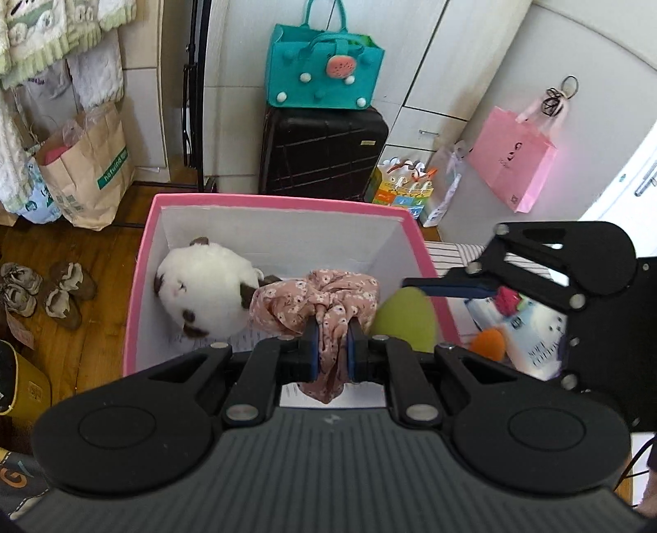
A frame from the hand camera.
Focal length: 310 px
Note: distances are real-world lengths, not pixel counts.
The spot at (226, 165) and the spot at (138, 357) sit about 1.033 meters from each other.
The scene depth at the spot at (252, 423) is 0.054 meters.
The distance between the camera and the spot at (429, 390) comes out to 0.066 meters.
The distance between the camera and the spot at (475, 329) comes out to 0.332 meters.
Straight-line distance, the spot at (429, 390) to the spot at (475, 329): 0.312 meters.
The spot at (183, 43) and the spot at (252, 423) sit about 1.218 meters from each other.
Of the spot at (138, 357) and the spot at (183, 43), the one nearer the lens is the spot at (138, 357).
